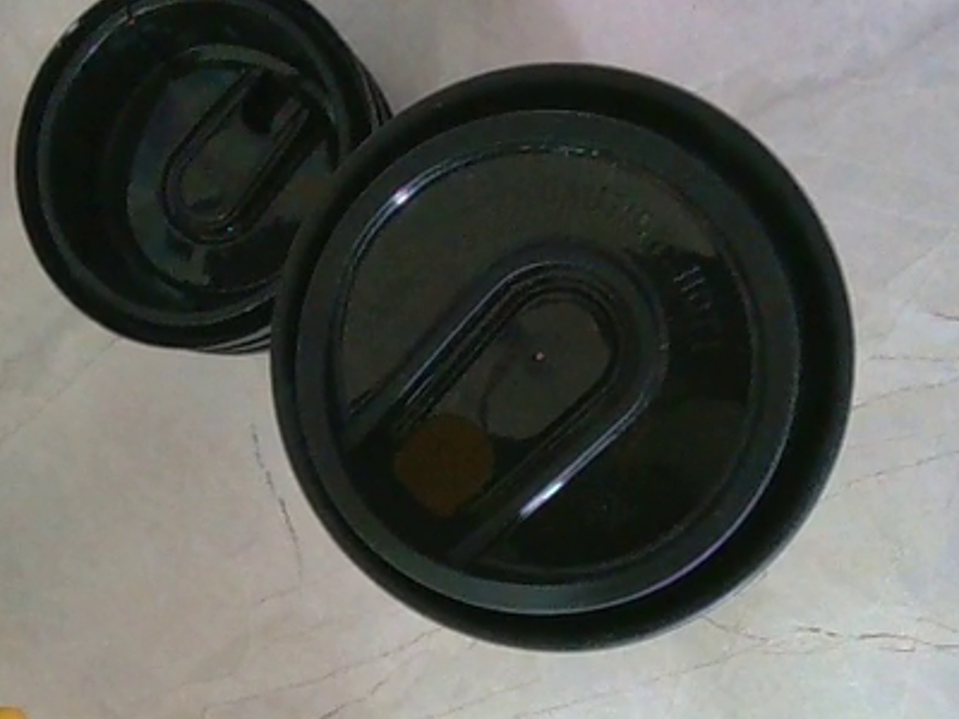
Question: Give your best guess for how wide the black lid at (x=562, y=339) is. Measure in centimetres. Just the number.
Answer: 8.5

